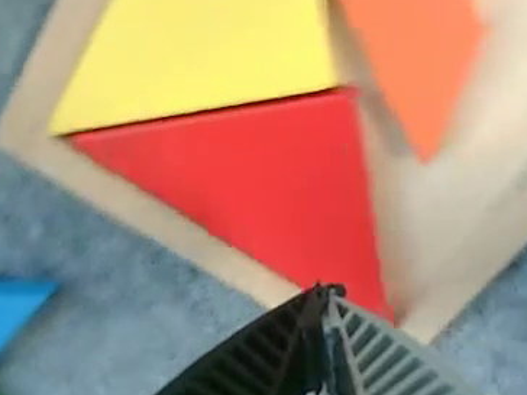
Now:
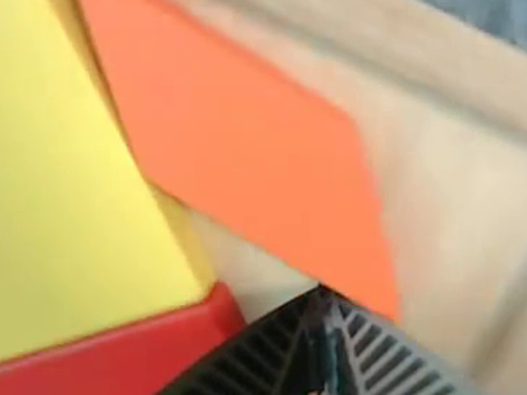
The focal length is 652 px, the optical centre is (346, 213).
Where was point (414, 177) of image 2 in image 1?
[517, 10]
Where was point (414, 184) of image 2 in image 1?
[515, 17]
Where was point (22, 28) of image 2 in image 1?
out of view
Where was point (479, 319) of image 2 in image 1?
out of view
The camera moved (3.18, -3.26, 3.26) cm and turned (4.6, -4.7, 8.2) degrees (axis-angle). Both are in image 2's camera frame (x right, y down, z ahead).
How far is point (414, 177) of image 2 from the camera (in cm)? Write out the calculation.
Match in image 1: (517, 10)
Lens distortion: small
Corrected for the turn = (517, 10) rotated by (-4.6, 4.7, -8.2) degrees = (543, 36)
Disparity in y = 36 − 177 = -141 px
Pixels from centre = 36 − 213 = -177 px
Depth = (focal length × move down − pixels from centre × move ahead) ÷ disparity = (652 × (-3.26) − (-177) × 3.26) ÷ (-141) = (-2125.52 − (-577.02)) ÷ (-141) = -1548.5 ÷ (-141) = 11.0 cm
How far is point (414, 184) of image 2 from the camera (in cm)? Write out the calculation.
Match in image 1: (515, 17)
Lens distortion: small
Corrected for the turn = (515, 17) rotated by (-4.6, 4.7, -8.2) degrees = (542, 43)
Disparity in y = 43 − 184 = -141 px
Pixels from centre = 43 − 213 = -170 px
Depth = (focal length × move down − pixels from centre × move ahead) ÷ disparity = (652 × (-3.26) − (-170) × 3.26) ÷ (-141) = (-2125.52 − (-554.2)) ÷ (-141) = -1571.32 ÷ (-141) = 11.1 cm
